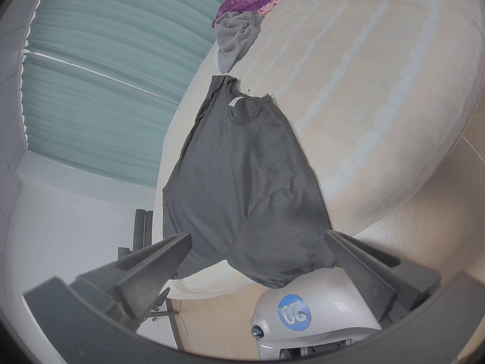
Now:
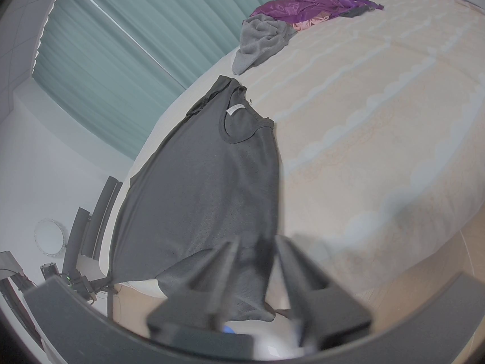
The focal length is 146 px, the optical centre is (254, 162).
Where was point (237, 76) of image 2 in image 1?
[227, 73]
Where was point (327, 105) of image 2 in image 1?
[313, 71]
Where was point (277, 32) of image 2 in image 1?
[247, 23]
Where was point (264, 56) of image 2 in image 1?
[244, 48]
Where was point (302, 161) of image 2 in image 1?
[308, 117]
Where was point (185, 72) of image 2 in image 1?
[171, 89]
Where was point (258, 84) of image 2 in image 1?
[250, 74]
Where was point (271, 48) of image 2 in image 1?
[248, 39]
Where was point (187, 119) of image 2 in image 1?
[197, 124]
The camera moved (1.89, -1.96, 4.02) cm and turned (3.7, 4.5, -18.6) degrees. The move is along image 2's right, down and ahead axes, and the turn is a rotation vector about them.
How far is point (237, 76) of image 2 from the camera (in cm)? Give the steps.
Same point in image 1: (227, 73)
Lens distortion: too large to triangulate
Depth by eye ≈ 39.6 cm
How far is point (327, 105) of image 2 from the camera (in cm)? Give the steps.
Same point in image 1: (313, 71)
Lens distortion: too large to triangulate
Depth by eye ≈ 14.8 cm
